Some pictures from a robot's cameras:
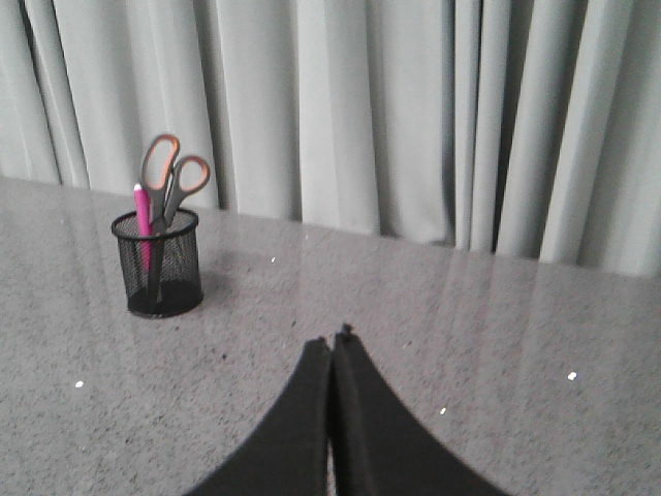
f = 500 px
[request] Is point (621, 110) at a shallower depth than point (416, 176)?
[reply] Yep
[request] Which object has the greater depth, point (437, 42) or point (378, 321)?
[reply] Point (437, 42)
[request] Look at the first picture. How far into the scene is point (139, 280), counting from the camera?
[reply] 21.3in
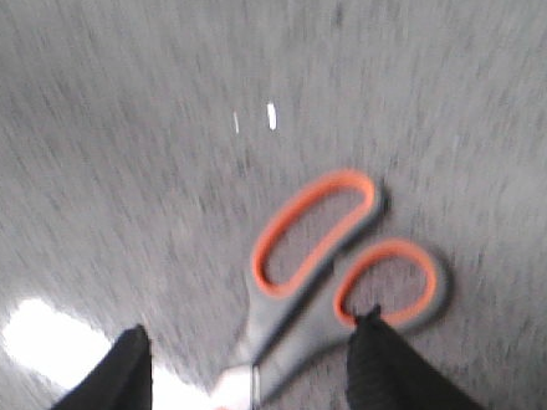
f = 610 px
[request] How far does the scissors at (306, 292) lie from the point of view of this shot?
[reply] 10.2in
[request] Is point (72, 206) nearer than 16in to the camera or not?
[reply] Yep
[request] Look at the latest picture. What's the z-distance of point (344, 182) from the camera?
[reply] 10.6in
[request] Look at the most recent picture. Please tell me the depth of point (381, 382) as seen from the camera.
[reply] 3.7in
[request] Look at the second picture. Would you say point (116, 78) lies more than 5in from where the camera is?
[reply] Yep
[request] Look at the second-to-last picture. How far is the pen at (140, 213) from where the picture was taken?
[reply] 22.3in
